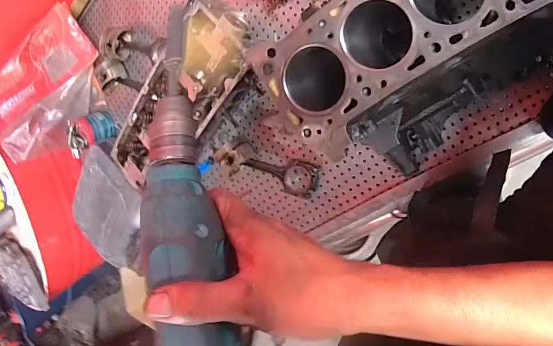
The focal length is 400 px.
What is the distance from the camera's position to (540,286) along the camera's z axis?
19.2cm

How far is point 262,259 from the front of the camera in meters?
0.22

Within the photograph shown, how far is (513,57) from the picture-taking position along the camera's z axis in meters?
0.47

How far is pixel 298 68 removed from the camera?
1.527 ft

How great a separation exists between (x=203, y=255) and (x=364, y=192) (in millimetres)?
506

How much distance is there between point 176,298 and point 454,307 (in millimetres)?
154

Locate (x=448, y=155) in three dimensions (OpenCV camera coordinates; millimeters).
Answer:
(273, -32, 602)

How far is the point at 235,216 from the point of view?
0.25 m

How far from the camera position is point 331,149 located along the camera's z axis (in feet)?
1.40

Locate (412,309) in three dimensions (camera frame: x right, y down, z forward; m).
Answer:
(0.074, 0.076, 0.204)

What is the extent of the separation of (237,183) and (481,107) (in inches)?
19.48

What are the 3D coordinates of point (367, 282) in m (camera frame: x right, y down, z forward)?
(0.051, 0.061, 0.215)

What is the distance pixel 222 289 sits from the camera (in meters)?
0.20

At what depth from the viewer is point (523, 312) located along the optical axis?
0.19 m

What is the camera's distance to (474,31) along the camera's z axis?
1.037 feet

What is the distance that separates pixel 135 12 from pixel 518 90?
0.79 metres
